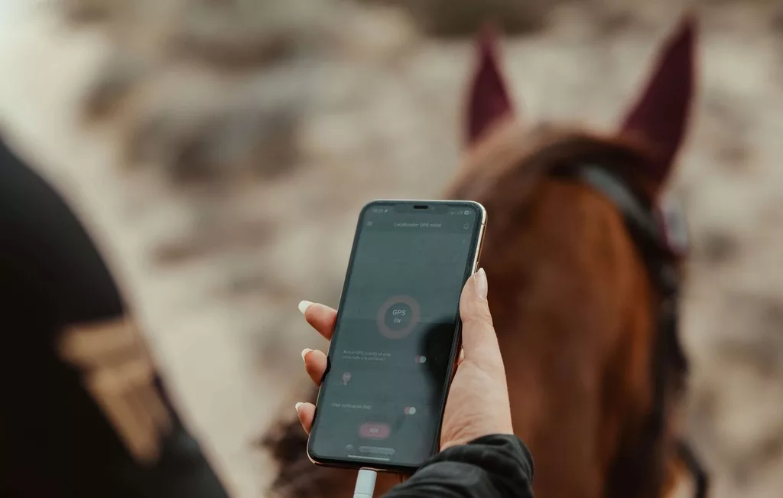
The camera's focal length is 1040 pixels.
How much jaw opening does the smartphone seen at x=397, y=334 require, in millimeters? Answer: Something like 66 mm.
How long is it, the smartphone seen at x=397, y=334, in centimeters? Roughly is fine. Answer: Estimated 15 cm.
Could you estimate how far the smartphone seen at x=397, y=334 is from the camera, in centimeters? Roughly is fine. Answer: Around 56 cm.
